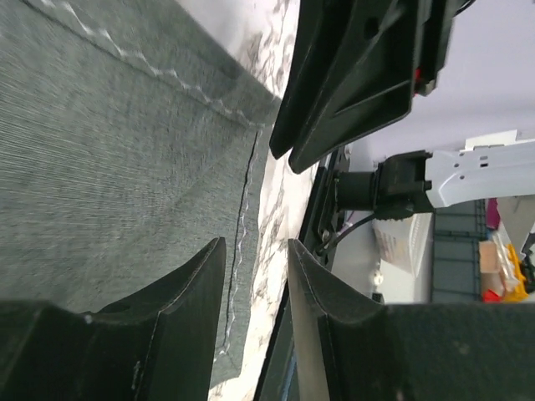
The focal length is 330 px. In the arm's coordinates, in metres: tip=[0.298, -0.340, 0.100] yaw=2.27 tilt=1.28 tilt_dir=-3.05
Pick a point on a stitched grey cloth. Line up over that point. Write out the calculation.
Stitched grey cloth: at (132, 134)
Where the gripper would land: (137, 239)
Error right in the image ≈ -0.007 m
Error up in the image ≈ 0.059 m
Image right, in the arm's axes = (cos(yaw), sin(yaw)) = (cos(2.27), sin(2.27)) = (-0.644, 0.765)
Image up, in the arm's axes = (-sin(yaw), cos(yaw)) = (-0.765, -0.644)
Move = error right * image right + error up * image up = -0.007 * (-0.644, 0.765) + 0.059 * (-0.765, -0.644) = (-0.041, -0.043) m
New position = tip + move = (0.298, -0.340) + (-0.041, -0.043) = (0.257, -0.383) m
Distance to move = sqrt((-0.041)^2 + (-0.043)^2) = 0.059 m
Lined up to begin with (within 0.02 m)? 0.059 >= 0.02, so no
